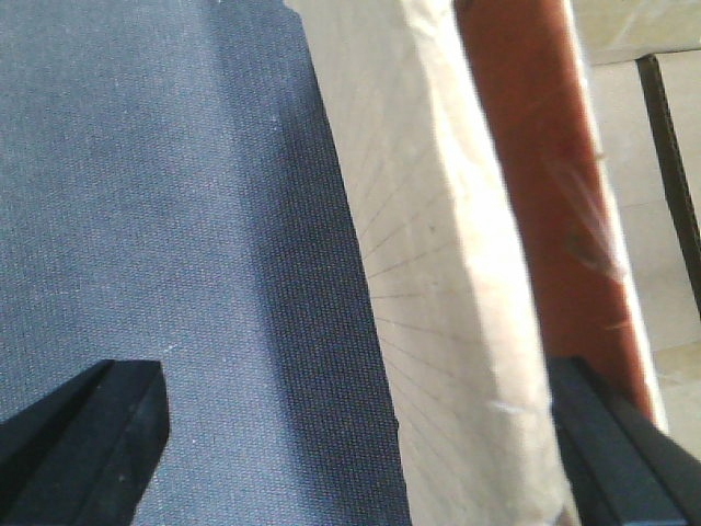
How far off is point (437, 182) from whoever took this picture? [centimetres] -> approx. 8.3 cm
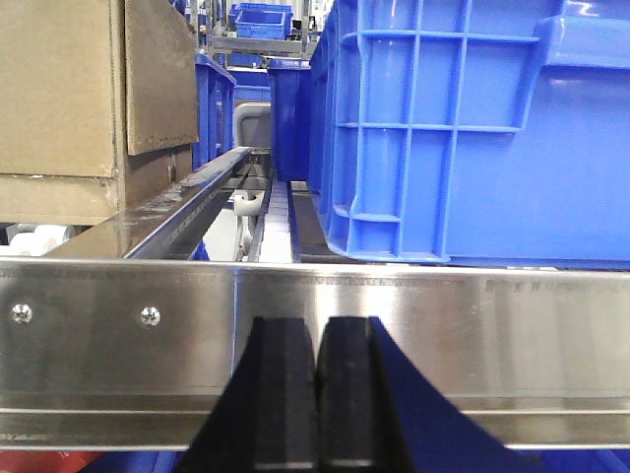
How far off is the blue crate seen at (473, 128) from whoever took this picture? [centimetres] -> approx. 28.0 cm
